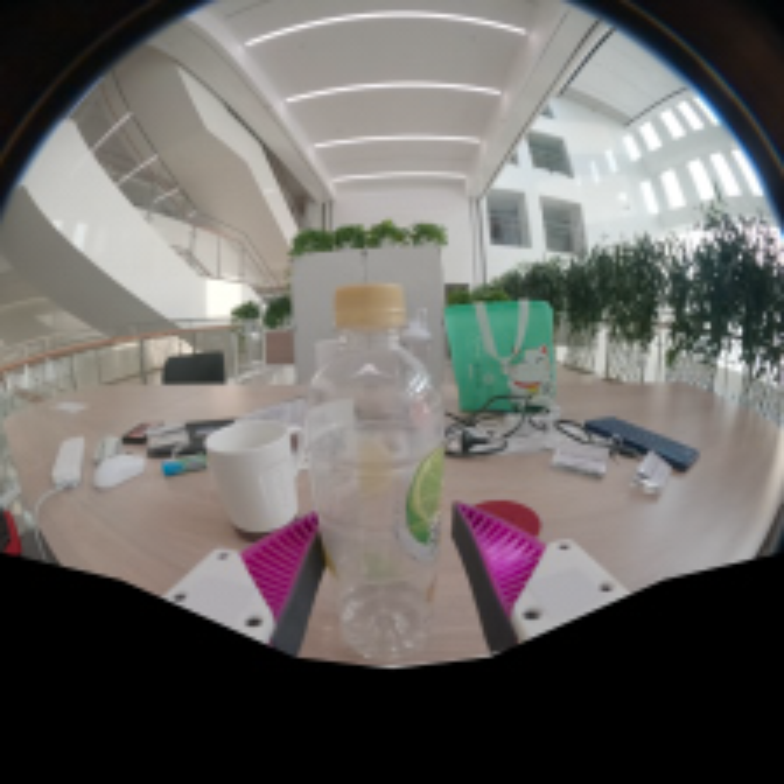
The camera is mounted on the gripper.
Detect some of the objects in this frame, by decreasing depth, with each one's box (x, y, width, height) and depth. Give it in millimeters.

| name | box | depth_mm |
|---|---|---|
| green potted plant | [231, 301, 31, 25] | 3306 |
| green potted plant | [262, 294, 28, 35] | 3290 |
| green potted plant | [290, 228, 46, 28] | 2953 |
| green potted plant | [332, 224, 36, 24] | 2936 |
| green potted plant | [368, 220, 42, 28] | 2919 |
| green potted plant | [410, 224, 38, 21] | 2890 |
| green potted plant | [564, 256, 42, 115] | 2888 |
| black chair | [161, 354, 67, 31] | 1491 |
| clear plastic bottle | [402, 308, 28, 56] | 659 |
| small blue object | [161, 455, 45, 21] | 407 |
| red round coaster | [476, 500, 66, 36] | 310 |
| white mug | [206, 420, 98, 112] | 247 |

